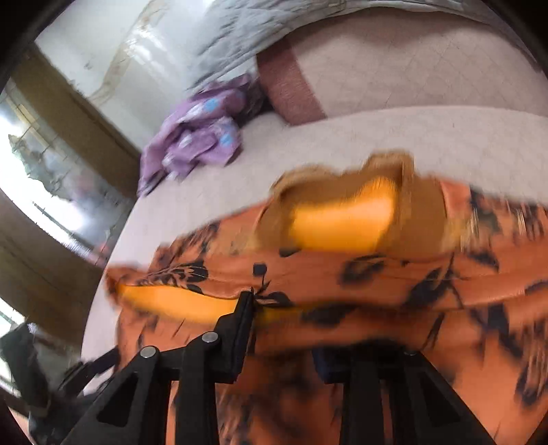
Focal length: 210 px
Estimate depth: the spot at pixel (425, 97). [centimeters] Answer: 18.5
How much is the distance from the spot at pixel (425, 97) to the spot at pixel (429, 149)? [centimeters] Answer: 14.4
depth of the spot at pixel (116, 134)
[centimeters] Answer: 69.8
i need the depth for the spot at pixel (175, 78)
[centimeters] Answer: 54.3
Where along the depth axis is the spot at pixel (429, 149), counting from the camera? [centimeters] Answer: 13.7
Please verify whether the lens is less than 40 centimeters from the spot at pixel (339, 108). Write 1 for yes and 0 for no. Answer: 1
